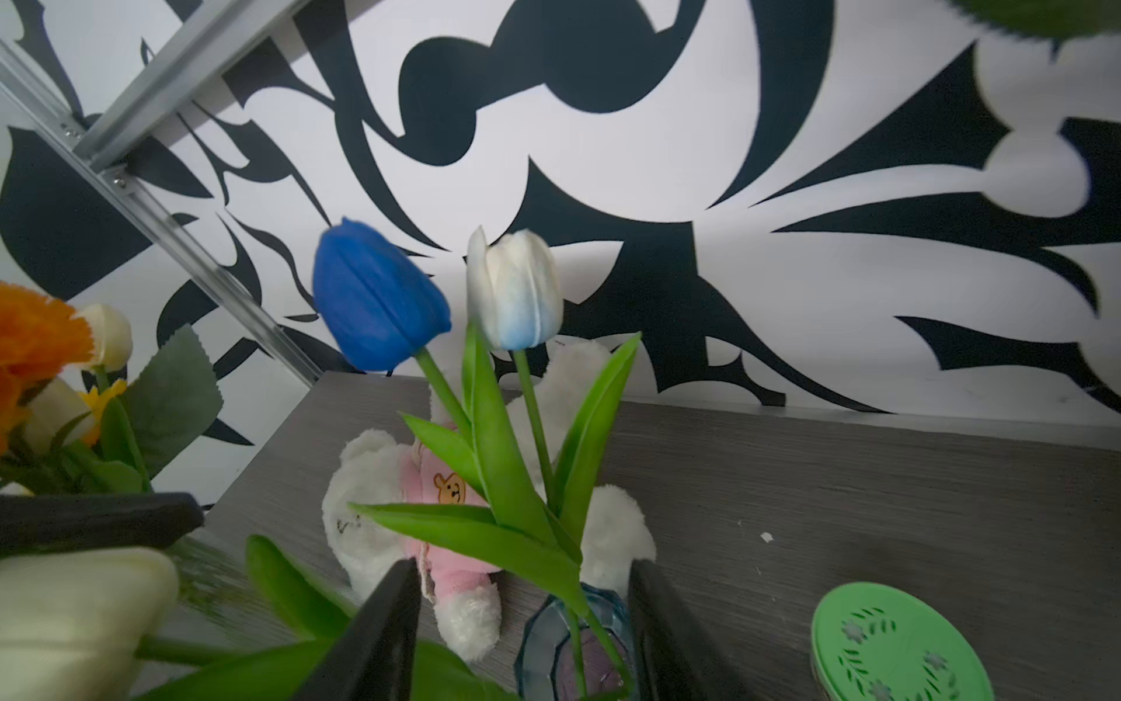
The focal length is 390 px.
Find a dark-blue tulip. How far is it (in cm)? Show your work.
Pixel: (383, 308)
Opposite edges: (328, 229), (413, 354)
Span in pixels = √((413 - 328)² + (354 - 229)²) = 151 px
Real span ≈ 4.0 cm
Depth = focal length × real span / span in pixels = 390 × 4.0 / 151 = 10.3 cm
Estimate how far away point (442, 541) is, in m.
0.138
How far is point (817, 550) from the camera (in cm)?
27.7
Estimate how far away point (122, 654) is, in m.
0.089
